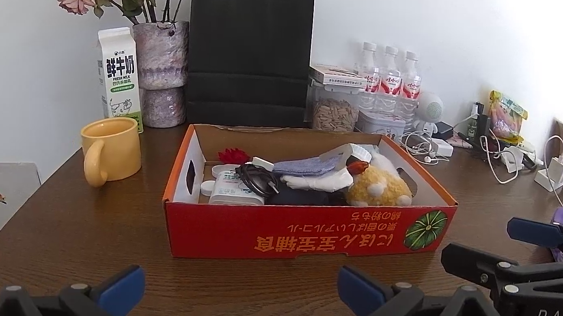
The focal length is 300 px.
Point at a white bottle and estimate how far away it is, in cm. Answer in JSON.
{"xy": [235, 192], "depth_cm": 34.7}
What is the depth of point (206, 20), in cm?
54.7
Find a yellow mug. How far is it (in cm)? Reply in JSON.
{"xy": [111, 150], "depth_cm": 42.1}
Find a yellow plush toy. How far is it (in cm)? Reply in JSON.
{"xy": [379, 188], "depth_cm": 33.1}
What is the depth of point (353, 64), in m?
0.673
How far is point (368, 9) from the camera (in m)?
0.597
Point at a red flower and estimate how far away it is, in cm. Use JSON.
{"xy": [233, 155], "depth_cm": 45.1}
